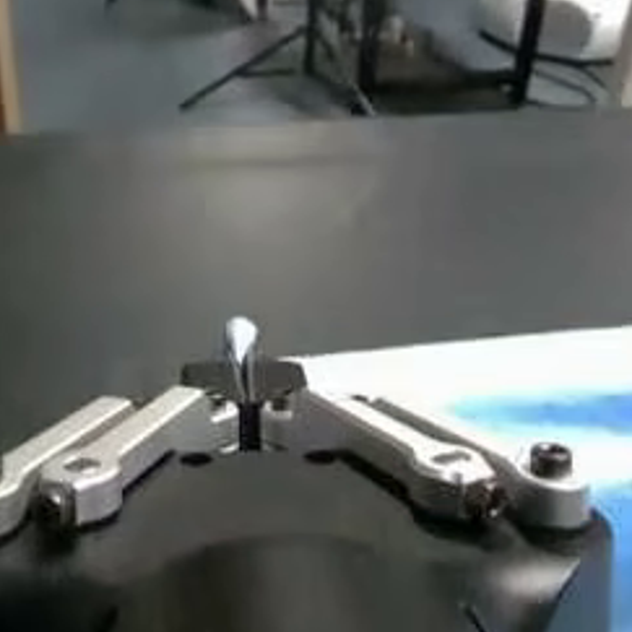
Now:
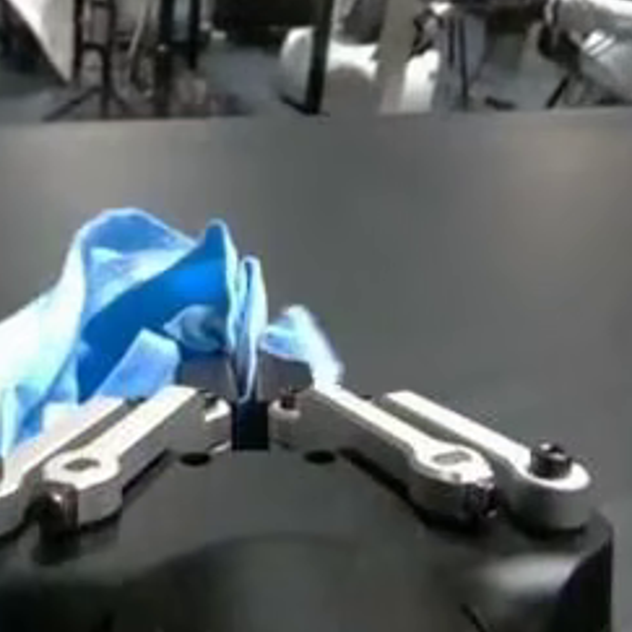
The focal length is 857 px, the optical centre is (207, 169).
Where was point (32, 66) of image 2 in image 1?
[216, 1]
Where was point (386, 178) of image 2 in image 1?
out of view
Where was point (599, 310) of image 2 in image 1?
out of view
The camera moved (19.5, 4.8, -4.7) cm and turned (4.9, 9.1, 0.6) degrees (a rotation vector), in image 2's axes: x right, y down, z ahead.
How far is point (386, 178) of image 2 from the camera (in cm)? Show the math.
In image 1: out of view, so can't triangulate
Estimated depth ≈ 59.2 cm
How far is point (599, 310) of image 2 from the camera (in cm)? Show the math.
In image 1: out of view, so can't triangulate
Estimated depth ≈ 45.3 cm
